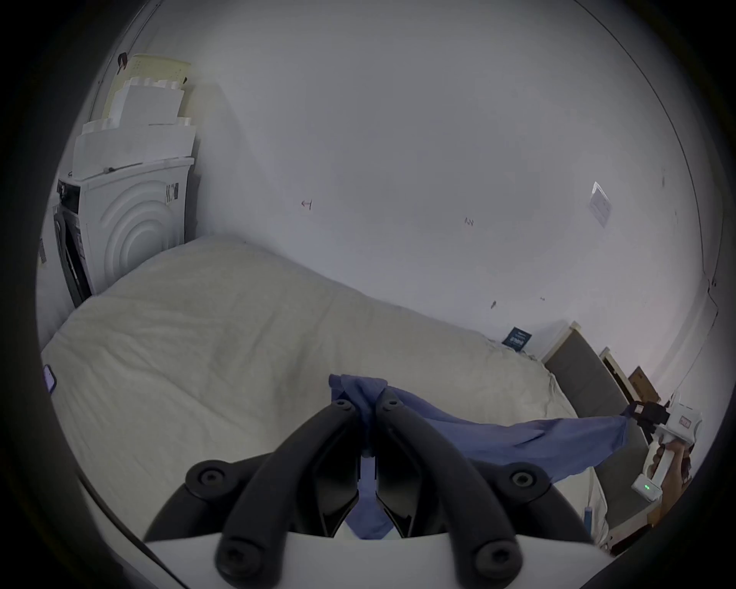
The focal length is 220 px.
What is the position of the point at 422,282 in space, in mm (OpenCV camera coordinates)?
(236, -57, 942)

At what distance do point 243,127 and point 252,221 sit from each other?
1.465 feet

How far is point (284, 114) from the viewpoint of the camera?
0.630 metres

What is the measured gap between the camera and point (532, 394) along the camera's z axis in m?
0.730

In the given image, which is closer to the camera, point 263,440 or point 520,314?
point 263,440

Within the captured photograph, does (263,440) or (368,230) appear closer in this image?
(263,440)

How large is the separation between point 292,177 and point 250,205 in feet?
0.800

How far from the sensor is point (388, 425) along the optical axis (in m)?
0.075

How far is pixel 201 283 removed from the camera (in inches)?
22.22

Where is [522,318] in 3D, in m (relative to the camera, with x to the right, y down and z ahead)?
(0.836, 0.129, 0.988)

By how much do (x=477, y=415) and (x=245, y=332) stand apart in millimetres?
732

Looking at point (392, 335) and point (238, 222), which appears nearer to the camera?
point (392, 335)

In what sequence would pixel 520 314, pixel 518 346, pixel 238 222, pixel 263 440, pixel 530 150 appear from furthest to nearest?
1. pixel 518 346
2. pixel 520 314
3. pixel 238 222
4. pixel 530 150
5. pixel 263 440

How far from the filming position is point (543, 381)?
82.3cm

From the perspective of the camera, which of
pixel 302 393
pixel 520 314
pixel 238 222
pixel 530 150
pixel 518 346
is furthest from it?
pixel 518 346

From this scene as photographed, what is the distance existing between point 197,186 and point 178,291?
0.683 metres

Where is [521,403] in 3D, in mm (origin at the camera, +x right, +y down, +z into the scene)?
(618, 438, 664)

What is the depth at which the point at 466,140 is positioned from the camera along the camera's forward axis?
0.631 m

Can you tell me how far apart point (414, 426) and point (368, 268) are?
2.886 feet

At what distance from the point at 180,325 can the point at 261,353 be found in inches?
9.38

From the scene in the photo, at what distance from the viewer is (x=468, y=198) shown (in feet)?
2.449

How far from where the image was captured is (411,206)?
0.789 m

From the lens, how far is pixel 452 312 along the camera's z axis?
1.004 m
